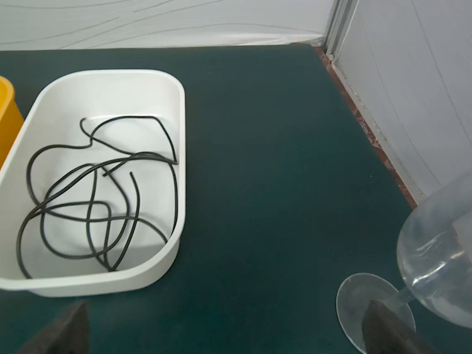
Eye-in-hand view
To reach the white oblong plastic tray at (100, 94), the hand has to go left.
